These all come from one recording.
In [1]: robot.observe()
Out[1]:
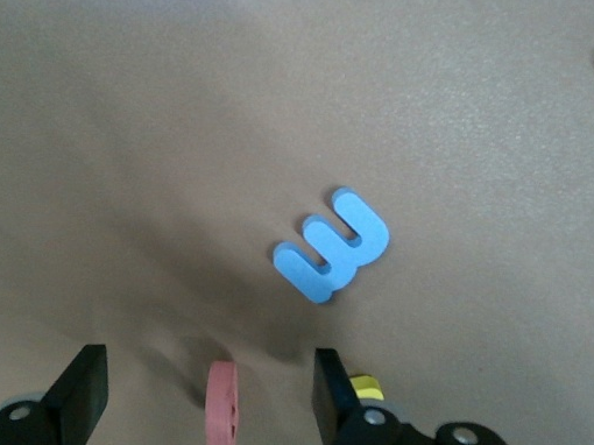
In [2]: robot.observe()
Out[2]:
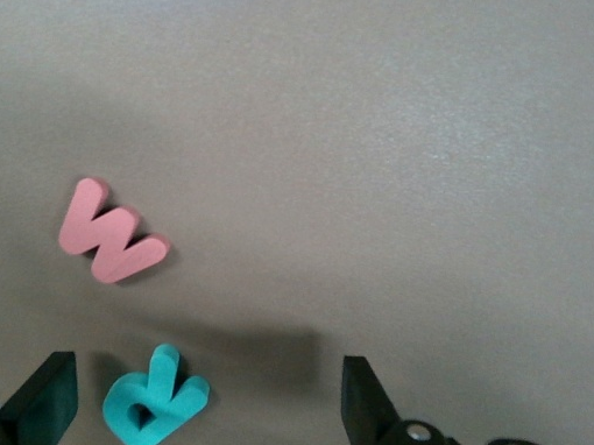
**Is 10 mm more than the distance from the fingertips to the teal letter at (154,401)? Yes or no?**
No

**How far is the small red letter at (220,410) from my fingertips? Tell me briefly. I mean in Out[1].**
About 18 mm from the small red letter at (220,410).

